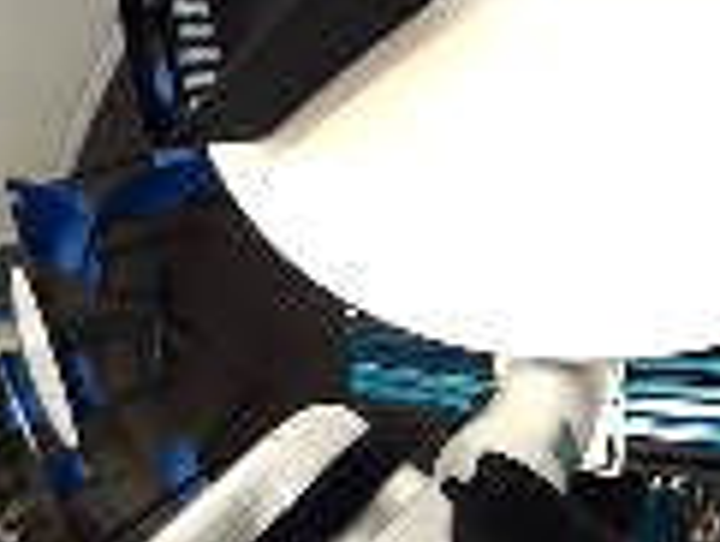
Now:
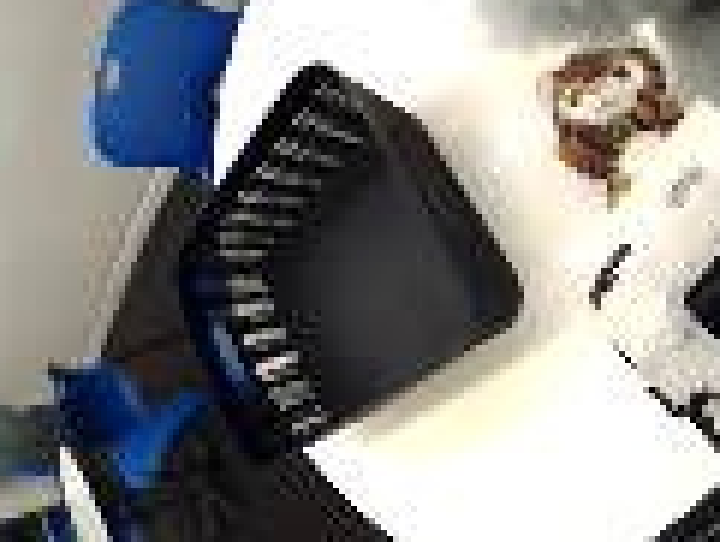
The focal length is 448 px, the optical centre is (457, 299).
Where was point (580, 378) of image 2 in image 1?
[492, 50]
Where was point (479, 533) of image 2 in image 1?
[376, 240]
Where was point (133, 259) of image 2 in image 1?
[102, 85]
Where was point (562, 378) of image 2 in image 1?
[474, 51]
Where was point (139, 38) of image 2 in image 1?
out of view
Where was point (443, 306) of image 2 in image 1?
out of view
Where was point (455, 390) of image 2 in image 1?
[369, 78]
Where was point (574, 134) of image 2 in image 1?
out of view
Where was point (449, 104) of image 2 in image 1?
out of view
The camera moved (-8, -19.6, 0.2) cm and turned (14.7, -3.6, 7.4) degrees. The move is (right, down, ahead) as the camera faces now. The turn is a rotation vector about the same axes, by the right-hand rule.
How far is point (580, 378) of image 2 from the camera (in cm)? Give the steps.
In image 1: (492, 50)
Lens distortion: too large to triangulate
Depth by eye ≈ 40.1 cm
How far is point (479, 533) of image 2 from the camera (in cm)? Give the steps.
In image 1: (376, 240)
Lens distortion: too large to triangulate
Depth by eye ≈ 47.4 cm
